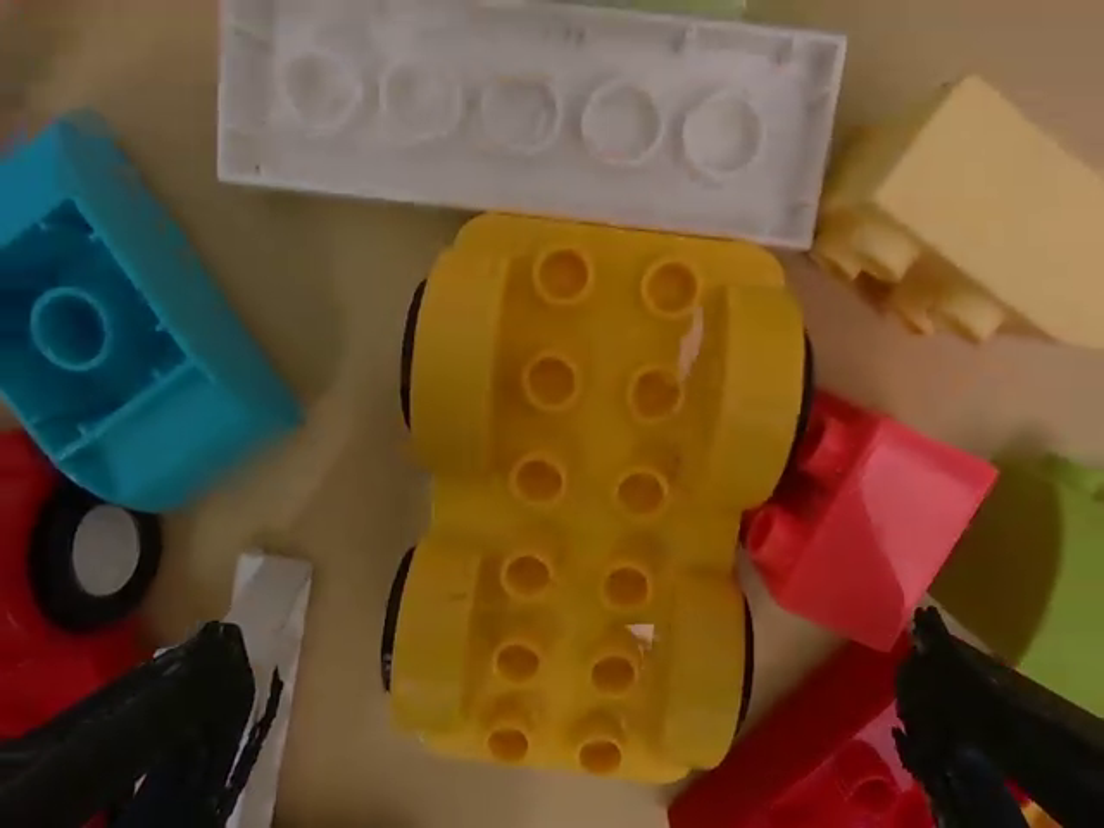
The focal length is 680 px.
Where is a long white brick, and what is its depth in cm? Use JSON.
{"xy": [518, 52], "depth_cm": 10.5}
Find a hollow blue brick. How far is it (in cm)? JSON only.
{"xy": [173, 371], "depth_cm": 10.7}
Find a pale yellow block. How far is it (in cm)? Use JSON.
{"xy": [992, 207], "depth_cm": 9.2}
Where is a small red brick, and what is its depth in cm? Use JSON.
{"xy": [889, 535], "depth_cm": 10.4}
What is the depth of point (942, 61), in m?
0.115
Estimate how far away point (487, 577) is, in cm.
11.6
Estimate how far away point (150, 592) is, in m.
0.142
